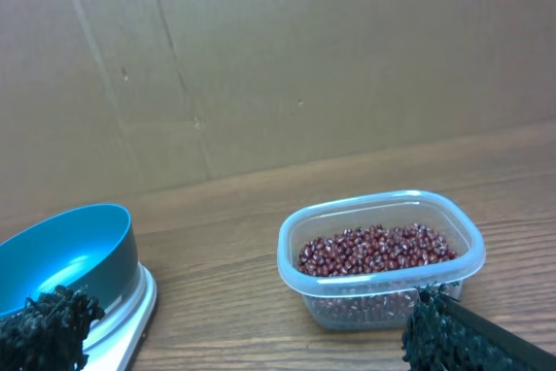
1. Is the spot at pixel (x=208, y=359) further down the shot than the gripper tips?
yes
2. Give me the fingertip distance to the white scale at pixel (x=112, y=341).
27.2 cm
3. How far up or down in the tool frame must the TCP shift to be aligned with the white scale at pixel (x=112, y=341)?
down by 18.9 cm
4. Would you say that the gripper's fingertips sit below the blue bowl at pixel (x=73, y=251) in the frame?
yes
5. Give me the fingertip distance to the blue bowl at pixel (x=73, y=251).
37.7 cm
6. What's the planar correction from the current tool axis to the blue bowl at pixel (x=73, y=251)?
left by 21.8 cm; down by 16.9 cm
